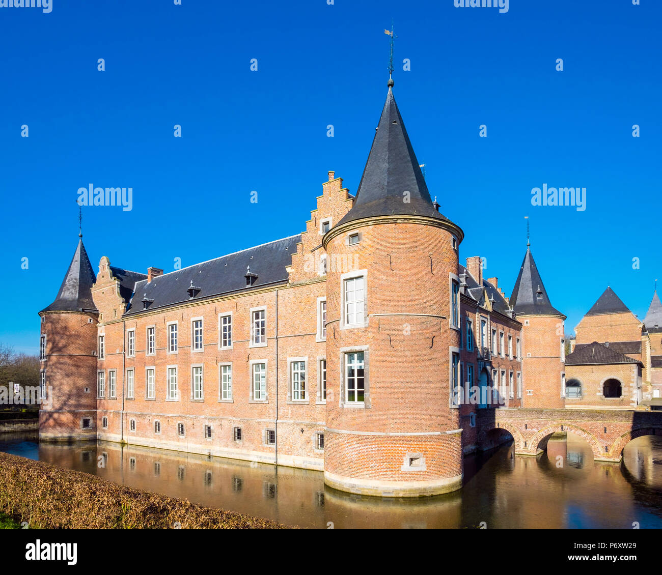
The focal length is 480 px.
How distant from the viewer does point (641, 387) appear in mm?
49969

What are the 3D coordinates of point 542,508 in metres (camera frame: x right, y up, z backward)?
(6.97, -7.29, -15.85)

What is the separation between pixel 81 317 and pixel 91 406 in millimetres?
6970

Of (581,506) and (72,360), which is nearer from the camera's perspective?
(581,506)

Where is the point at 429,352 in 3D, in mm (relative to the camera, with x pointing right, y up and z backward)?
(3627, -2402, -17812)

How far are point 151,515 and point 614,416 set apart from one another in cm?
2200

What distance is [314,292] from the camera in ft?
77.0

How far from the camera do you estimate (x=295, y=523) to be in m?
14.1

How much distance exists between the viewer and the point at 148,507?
10211mm

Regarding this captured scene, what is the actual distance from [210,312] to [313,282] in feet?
28.4

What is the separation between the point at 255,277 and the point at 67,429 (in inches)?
829

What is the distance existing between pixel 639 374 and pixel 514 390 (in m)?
22.3

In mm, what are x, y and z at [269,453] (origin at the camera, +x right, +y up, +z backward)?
(-3157, -8483, -24562)

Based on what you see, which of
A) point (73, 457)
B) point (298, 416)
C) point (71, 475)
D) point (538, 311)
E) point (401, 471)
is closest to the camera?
point (71, 475)

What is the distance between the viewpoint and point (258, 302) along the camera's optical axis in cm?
2627

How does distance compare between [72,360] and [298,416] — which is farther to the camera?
[72,360]

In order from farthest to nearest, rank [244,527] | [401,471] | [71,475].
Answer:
[401,471] > [71,475] > [244,527]

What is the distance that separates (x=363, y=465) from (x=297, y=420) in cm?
684

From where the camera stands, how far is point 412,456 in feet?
55.9

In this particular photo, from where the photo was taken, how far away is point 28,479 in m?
13.1

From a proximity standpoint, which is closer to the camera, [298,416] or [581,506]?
[581,506]

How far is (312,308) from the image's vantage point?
2350cm

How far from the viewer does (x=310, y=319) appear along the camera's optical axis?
23.5 metres
